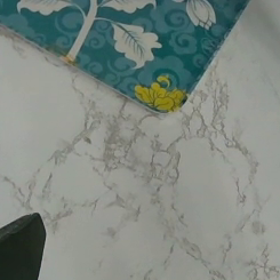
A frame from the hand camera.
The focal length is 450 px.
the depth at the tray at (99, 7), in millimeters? 474
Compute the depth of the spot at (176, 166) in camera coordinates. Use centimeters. 41.7
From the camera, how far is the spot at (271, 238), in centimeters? 39.9
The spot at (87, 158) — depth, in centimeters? 41.2
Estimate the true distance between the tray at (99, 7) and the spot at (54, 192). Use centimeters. 20.1
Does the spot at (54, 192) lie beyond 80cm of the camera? nope
